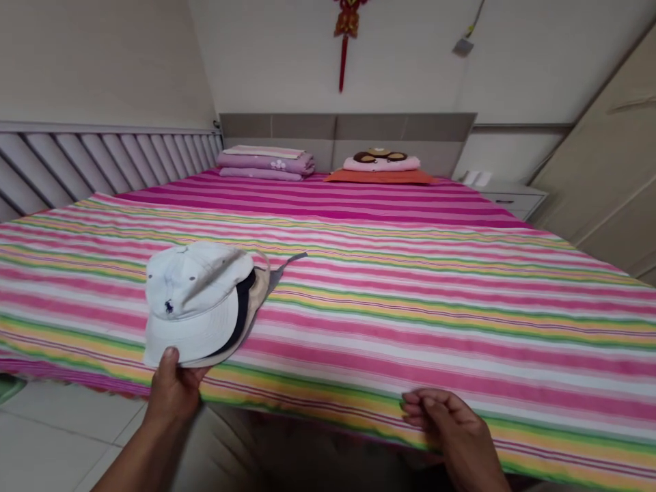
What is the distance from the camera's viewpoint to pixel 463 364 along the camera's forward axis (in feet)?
1.206

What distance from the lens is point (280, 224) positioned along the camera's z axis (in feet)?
2.638

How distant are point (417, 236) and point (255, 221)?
0.605 m

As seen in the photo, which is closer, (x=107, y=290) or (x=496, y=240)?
(x=107, y=290)

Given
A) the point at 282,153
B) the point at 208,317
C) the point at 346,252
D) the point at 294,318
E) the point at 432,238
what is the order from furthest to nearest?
the point at 282,153, the point at 432,238, the point at 346,252, the point at 294,318, the point at 208,317

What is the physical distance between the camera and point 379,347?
0.377 m

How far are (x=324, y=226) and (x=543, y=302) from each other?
2.073 ft

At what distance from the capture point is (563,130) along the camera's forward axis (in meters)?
1.726

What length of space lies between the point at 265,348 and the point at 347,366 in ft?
0.466

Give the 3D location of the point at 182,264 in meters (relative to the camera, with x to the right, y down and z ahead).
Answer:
(-0.225, 0.039, 0.310)

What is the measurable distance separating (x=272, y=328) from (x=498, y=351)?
1.309ft

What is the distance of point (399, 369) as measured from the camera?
1.145 ft

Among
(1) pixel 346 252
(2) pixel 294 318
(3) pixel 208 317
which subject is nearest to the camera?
(3) pixel 208 317

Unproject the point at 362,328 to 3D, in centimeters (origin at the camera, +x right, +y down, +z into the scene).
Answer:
(6.2, 20.7, 41.2)

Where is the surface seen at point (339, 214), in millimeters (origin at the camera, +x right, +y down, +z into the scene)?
(44, -187, 962)

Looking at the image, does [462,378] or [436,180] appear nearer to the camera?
[462,378]

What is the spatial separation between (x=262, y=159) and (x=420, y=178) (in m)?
1.114

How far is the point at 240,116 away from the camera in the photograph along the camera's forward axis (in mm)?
1727

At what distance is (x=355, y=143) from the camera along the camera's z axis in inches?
70.96

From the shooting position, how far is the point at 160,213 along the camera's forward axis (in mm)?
869

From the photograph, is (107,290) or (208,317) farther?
(107,290)

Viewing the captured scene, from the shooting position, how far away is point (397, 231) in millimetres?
832

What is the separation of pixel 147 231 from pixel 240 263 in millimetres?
573
